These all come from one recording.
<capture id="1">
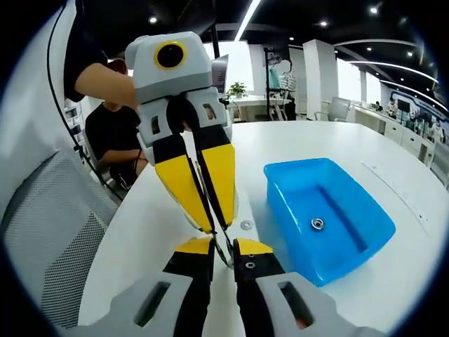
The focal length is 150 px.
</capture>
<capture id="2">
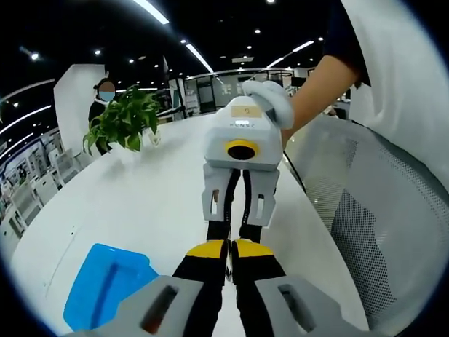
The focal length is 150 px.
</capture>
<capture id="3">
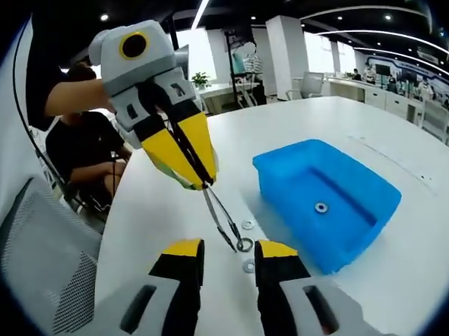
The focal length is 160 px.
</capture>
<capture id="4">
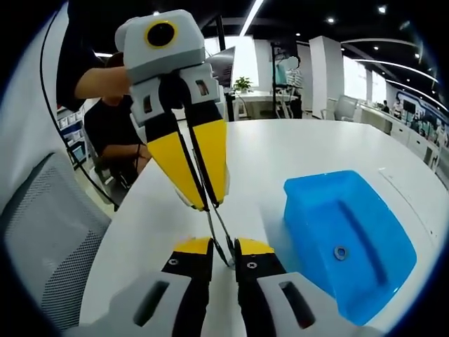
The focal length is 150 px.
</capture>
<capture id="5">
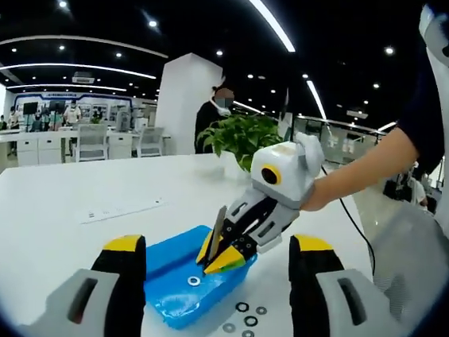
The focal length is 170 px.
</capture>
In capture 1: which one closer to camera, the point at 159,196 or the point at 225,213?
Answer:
the point at 225,213
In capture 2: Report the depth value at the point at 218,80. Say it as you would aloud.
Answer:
four hundred ninety-six centimetres
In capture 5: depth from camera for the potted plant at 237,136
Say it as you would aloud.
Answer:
seventy-two centimetres
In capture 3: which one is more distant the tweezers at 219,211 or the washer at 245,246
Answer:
the tweezers
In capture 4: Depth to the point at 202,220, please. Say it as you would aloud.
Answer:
nineteen centimetres
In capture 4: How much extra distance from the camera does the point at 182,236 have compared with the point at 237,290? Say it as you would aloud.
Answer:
six centimetres
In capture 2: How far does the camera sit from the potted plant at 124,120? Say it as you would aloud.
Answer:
forty-six centimetres
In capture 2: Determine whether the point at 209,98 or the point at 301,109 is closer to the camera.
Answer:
the point at 301,109
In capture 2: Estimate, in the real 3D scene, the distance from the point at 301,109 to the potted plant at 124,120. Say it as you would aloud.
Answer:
fifty-six centimetres
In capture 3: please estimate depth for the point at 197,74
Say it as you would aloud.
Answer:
two hundred sixty-nine centimetres
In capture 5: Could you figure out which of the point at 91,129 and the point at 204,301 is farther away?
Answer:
the point at 91,129
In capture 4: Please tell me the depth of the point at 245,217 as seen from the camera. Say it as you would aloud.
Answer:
eighteen centimetres
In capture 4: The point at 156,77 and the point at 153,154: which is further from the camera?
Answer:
the point at 156,77
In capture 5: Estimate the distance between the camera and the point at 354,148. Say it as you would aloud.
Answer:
four hundred thirty-eight centimetres
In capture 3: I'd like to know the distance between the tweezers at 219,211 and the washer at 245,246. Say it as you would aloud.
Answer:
seven centimetres
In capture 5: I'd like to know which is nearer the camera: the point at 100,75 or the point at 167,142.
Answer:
the point at 167,142
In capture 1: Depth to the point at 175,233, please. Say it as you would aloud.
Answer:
eighteen centimetres
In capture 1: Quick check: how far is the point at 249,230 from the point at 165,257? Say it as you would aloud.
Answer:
eleven centimetres
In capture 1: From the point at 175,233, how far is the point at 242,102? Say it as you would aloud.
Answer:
two hundred nine centimetres
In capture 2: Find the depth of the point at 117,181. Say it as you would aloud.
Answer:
forty-eight centimetres
